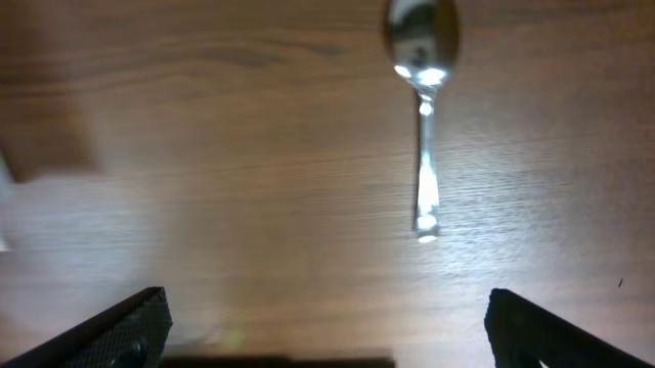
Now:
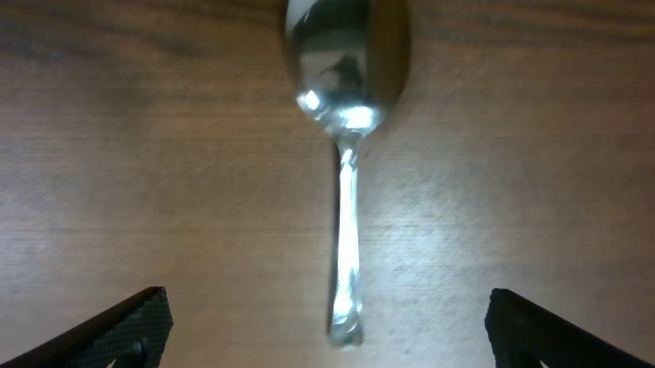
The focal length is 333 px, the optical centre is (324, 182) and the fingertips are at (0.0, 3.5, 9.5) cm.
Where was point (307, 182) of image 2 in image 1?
[398, 123]
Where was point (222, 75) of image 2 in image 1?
[350, 63]
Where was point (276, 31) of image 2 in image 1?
[381, 32]
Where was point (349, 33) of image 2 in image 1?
[423, 27]
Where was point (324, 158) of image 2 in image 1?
[410, 107]
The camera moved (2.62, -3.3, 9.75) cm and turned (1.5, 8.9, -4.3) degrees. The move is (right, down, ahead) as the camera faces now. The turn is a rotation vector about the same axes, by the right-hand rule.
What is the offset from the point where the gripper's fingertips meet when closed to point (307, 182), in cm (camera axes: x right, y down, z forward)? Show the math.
Same point in image 1: (398, 123)
Lens distortion: small
With the camera's turn undone = (398, 123) rotated by (-1.5, -8.9, 4.3) degrees = (349, 137)
Disparity in y = 137 − 182 = -45 px
Pixels from centre = 137 − 182 = -45 px
Depth = (focal length × move down − pixels from centre × move ahead) ÷ disparity = (333 × (-3.3) − (-45) × 9.75) ÷ (-45) = (-1098.9 − (-438.75)) ÷ (-45) = -660.15 ÷ (-45) = 14.7 cm
Right of the camera = (x − centre x) × depth ÷ focal length = (307 − 324) × 14.7 ÷ 333 = -0.8 cm
Down from the camera = (y − centre y) × depth ÷ focal length = (182 − 182) × 14.7 ÷ 333 = 0.0 cm
Offset = (right, down, depth) − fingertips = (-0.8, 0.0, 14.7) − (0.0, 3.5, 9.5) = (-0.8, -3.5, 5.2) cm
Between the fingers? no
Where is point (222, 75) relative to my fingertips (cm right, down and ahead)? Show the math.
Same point in image 1: (350, 63)
Lens distortion: small
With the camera's turn undone = (350, 63) rotated by (-1.5, -8.9, 4.3) degrees = (307, 73)
Disparity in x = 307 − 222 = 85 px
Pixels from centre = 307 − 324 = -17 px
Depth = (focal length × move right − pixels from centre × move ahead) ÷ disparity = (333 × 2.62 − (-17) × 9.75) ÷ 85 = (872.46 − (-165.75)) ÷ 85 = 1038.21 ÷ 85 = 12.2 cm
Right of the camera = (x − centre x) × depth ÷ focal length = (222 − 324) × 12.2 ÷ 333 = -3.7 cm
Down from the camera = (y − centre y) × depth ÷ focal length = (75 − 182) × 12.2 ÷ 333 = -3.9 cm
Offset = (right, down, depth) − fingertips = (-3.7, -3.9, 12.2) − (0.0, 3.5, 9.5) = (-3.7, -7.4, 2.7) cm
Between the fingers? no
